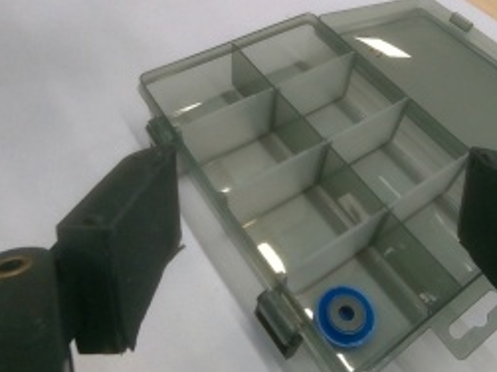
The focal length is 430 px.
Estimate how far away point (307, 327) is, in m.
0.174
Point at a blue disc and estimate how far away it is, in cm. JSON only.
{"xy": [343, 309], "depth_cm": 21.4}
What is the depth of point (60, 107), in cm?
28.6
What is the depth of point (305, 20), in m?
0.303
